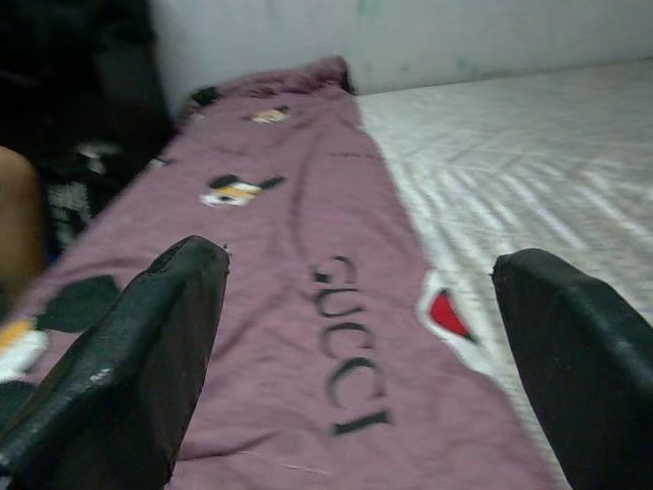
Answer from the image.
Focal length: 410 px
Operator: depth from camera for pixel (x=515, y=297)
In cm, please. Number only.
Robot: 9.3
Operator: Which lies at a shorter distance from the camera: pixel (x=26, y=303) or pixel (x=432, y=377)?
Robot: pixel (x=432, y=377)
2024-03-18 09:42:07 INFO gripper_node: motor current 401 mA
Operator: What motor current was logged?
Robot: 401 mA
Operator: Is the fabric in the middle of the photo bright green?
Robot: No, it's a dusty purple-pink.
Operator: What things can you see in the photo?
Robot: Printed purple-pink fabric, a whitish quilted surface, a pale wall, two black gripper fingers
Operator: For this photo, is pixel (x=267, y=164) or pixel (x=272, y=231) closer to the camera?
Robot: pixel (x=272, y=231)
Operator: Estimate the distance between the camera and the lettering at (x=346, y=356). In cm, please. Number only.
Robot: 30.6
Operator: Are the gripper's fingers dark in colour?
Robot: Yes, they're black.
